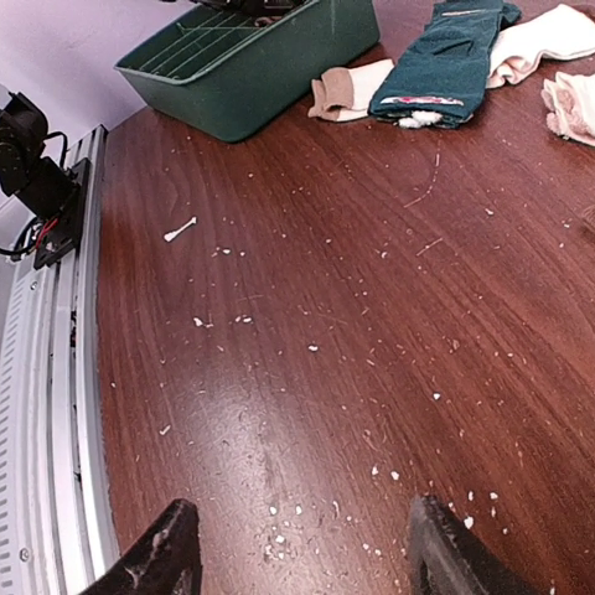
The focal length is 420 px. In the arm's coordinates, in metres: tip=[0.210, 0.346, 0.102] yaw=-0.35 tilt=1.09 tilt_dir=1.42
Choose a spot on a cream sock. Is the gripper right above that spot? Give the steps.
Cream sock: at (562, 34)
Going straight down, the gripper lands at: (381, 536)
Offset right in the picture ~ 0.238 m
Offset up in the picture ~ 0.349 m
Picture right, in the arm's axes = (cos(yaw), sin(yaw)) = (cos(-0.35), sin(-0.35)) = (0.939, -0.343)
Picture up, in the arm's axes = (-sin(yaw), cos(yaw)) = (0.343, 0.939)
Move = offset right * picture right + offset up * picture up = 0.238 * (0.939, -0.343) + 0.349 * (0.343, 0.939) = (0.343, 0.246) m
Target = tip + move = (0.210, 0.346) + (0.343, 0.246) = (0.553, 0.592) m
Distance to move = sqrt(0.343**2 + 0.246**2) = 0.422 m
Lined up (within 0.02 m)? 0.422 >= 0.02, so no
